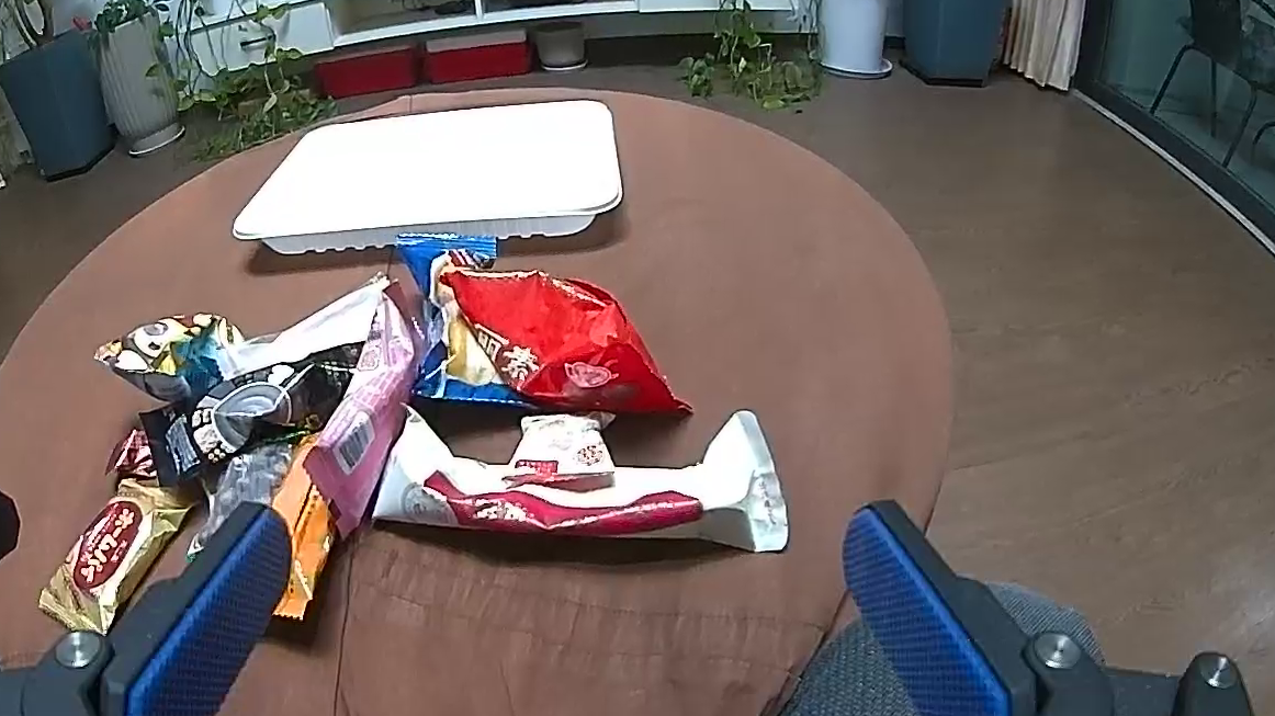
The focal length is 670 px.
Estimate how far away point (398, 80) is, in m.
2.121
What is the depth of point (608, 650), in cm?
20.4
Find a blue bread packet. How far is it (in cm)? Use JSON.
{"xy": [455, 367], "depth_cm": 29.3}
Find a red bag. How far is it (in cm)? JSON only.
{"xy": [553, 338], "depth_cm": 28.9}
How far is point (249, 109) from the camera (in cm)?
199.5
